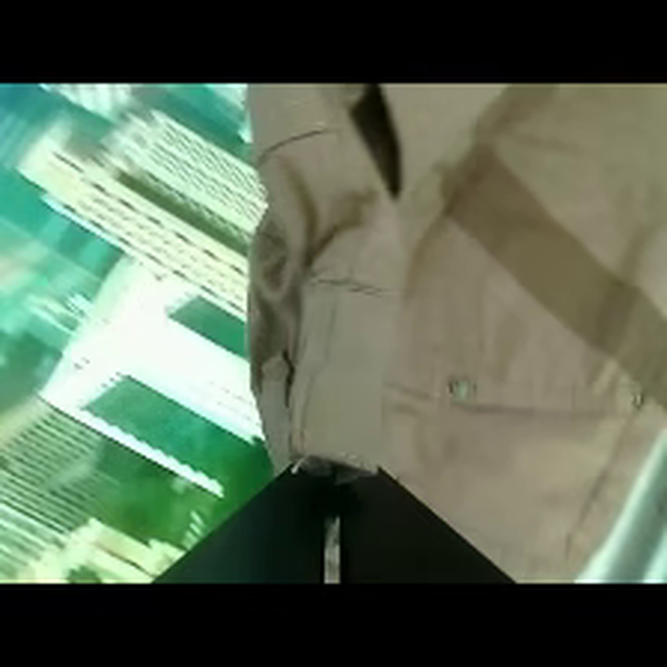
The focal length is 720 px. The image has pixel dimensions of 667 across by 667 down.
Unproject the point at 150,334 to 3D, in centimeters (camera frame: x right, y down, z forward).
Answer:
(-6.7, -0.4, 29.8)

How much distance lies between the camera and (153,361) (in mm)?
297

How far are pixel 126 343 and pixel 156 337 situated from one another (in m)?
0.012

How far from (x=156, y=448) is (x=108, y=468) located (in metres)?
0.020

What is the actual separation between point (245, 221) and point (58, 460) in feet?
0.415

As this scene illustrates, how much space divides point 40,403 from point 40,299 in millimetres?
43

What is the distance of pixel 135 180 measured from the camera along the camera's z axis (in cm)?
30.7

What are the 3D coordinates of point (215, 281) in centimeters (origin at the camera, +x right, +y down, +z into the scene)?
(-4.1, -2.8, 30.7)

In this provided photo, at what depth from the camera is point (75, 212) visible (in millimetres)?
300

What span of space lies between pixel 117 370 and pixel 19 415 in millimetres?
42

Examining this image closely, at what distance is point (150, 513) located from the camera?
28.7 centimetres

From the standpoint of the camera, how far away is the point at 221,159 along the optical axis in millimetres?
316

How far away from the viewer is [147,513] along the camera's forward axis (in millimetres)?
287

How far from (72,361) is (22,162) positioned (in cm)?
8.7

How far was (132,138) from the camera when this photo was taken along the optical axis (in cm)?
31.0

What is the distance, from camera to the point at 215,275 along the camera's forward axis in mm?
307

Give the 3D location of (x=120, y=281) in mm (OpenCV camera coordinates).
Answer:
(-79, -27, 299)

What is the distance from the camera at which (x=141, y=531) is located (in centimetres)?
28.5
